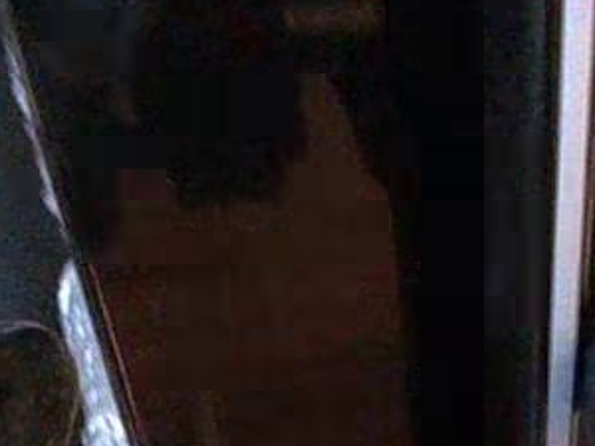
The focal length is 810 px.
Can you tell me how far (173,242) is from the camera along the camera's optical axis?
99 mm

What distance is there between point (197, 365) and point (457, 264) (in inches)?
1.46

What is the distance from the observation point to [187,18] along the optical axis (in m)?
0.087

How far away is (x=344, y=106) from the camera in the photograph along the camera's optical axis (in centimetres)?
9.3

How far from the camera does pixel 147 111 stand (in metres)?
0.091

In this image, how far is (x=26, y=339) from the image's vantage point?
0.094m

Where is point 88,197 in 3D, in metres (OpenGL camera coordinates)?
(-0.025, 0.003, -0.095)

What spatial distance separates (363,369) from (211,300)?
2.3 centimetres

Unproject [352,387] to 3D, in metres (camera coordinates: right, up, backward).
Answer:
(0.008, -0.023, -0.110)

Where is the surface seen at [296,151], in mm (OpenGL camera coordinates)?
(0, 8, -95)

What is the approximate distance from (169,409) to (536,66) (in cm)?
6.6

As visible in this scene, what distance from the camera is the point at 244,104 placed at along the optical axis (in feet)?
0.301

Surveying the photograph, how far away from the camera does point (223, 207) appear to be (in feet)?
0.320

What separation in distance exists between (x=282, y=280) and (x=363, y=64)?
0.029 m

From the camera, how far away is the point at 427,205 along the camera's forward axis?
0.097 m

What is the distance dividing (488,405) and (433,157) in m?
0.038

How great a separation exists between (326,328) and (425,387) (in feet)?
0.055

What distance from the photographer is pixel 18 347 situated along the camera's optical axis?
91 millimetres
